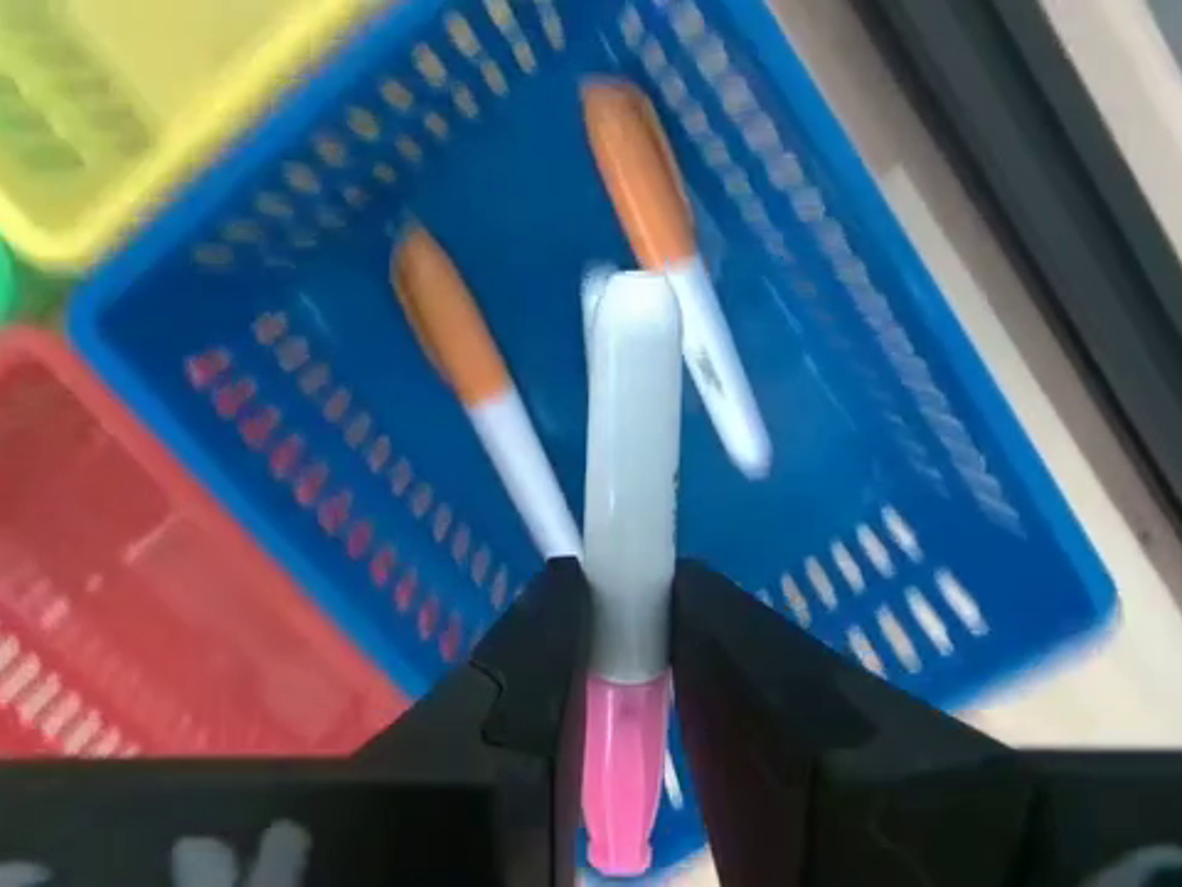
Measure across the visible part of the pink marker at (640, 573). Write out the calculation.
Real size ~ 1.1 cm
Endpoints: (588, 573), (674, 574)
Size in pixels = sqrt((674 - 588)**2 + (574 - 573)**2) = 86 px
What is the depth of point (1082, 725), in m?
0.21
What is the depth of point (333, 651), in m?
0.14
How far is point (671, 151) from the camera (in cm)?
16.0
